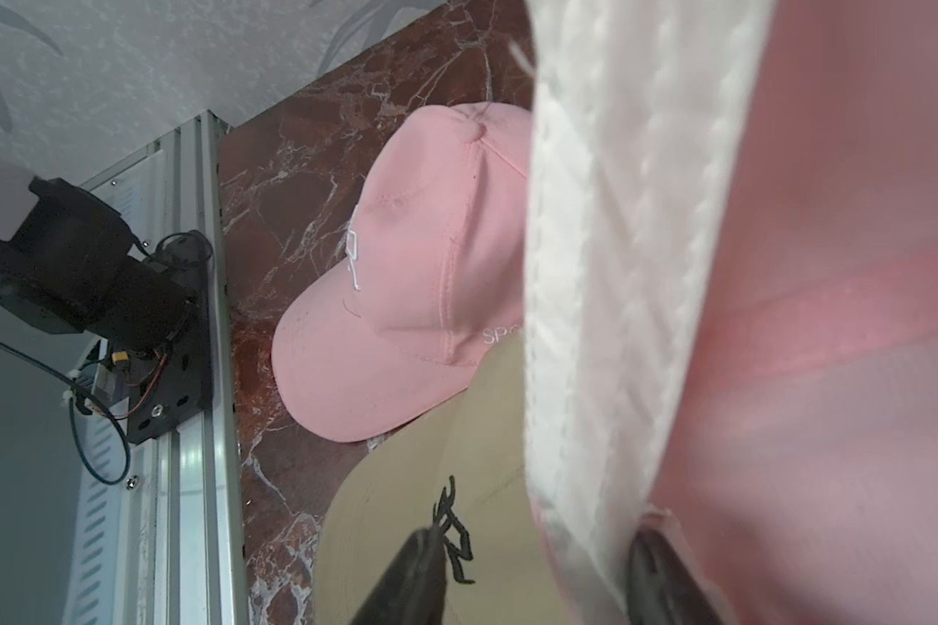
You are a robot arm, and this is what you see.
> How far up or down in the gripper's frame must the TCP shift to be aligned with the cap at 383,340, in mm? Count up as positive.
-91
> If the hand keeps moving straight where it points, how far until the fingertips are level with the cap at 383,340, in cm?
20.4
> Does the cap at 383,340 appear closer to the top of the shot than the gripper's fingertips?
yes
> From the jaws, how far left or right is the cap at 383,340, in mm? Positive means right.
-100
